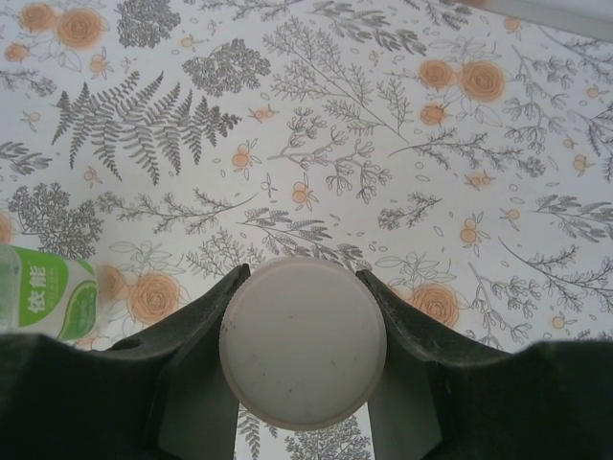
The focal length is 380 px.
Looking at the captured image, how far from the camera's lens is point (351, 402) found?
0.303ft

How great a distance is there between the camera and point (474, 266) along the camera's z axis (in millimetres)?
297

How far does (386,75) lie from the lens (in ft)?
1.078

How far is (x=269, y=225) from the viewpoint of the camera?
302mm

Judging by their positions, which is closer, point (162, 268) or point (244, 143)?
point (162, 268)

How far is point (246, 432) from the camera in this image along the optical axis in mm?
272

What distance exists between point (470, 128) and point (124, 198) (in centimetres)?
29.4

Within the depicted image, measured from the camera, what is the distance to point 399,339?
0.081 m

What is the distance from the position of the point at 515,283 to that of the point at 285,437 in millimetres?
211

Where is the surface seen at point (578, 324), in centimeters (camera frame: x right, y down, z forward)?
(20.9, 7.4, 28.9)

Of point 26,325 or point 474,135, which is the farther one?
point 474,135

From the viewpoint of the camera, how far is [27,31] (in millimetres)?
334

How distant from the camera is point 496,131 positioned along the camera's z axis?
31.9cm

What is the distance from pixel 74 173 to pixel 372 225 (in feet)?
0.815

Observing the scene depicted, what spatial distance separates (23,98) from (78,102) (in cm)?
4.7

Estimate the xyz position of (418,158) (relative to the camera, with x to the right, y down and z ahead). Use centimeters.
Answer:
(9.1, -5.8, 31.4)

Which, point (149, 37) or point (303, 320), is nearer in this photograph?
point (303, 320)

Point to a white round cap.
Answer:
(303, 342)
